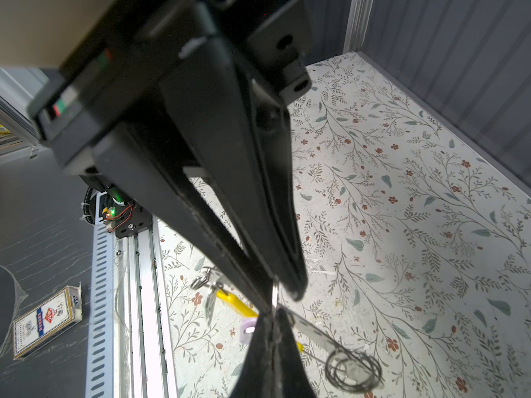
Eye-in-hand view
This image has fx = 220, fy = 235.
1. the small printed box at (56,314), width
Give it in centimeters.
~5.9cm
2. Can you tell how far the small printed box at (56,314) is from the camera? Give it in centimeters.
~36.7cm
